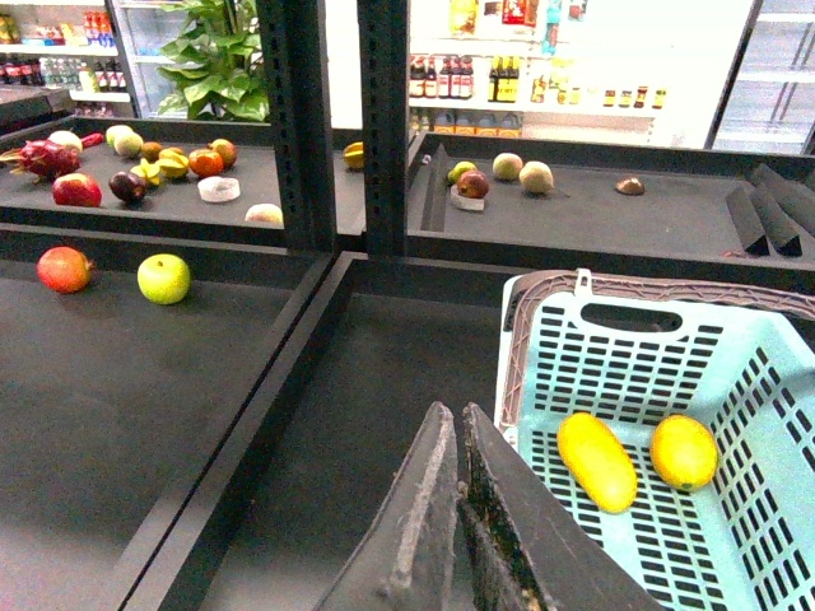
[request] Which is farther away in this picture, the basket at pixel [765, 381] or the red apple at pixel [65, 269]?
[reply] red apple
